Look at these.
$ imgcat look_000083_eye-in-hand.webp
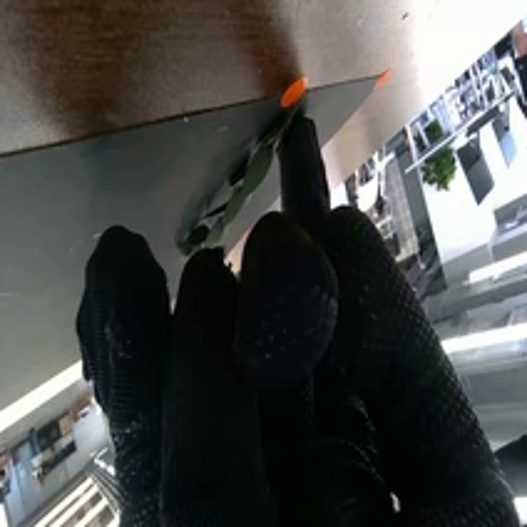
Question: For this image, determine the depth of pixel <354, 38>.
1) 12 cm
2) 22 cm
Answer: 1) 12 cm

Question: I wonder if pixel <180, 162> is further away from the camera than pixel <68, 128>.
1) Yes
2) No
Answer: 1) Yes

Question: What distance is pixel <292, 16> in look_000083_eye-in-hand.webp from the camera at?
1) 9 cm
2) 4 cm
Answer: 1) 9 cm

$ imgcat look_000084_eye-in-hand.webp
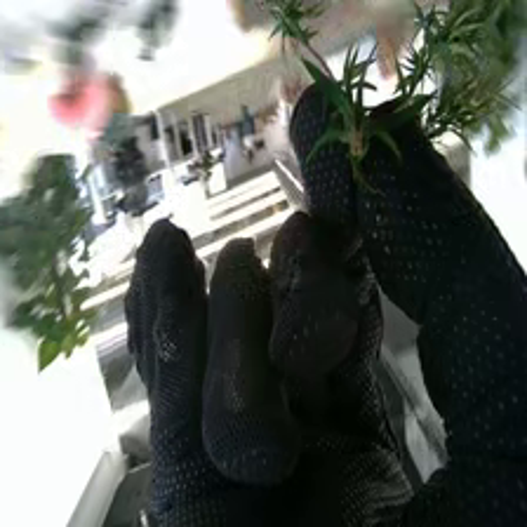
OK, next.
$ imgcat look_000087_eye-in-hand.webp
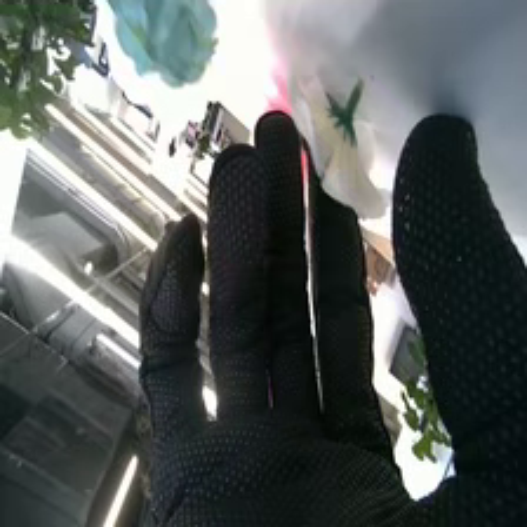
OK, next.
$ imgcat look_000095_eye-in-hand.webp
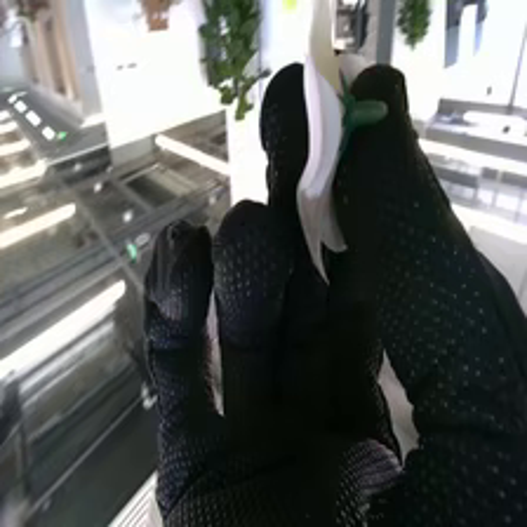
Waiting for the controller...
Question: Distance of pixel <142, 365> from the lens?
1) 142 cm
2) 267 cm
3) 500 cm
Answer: 2) 267 cm

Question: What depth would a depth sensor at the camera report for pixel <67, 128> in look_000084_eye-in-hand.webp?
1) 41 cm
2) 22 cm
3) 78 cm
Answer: 2) 22 cm

